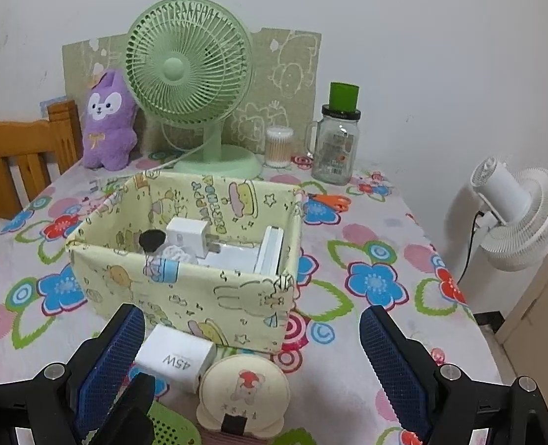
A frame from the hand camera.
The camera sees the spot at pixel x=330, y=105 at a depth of 50.4 cm.
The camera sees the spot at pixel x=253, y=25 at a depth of 52.7 cm.
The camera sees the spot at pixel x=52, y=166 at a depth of 65.2 cm.
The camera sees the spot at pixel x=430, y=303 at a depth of 32.2 cm.
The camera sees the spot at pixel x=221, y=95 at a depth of 40.9 cm.
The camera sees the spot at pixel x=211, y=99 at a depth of 40.8 cm.
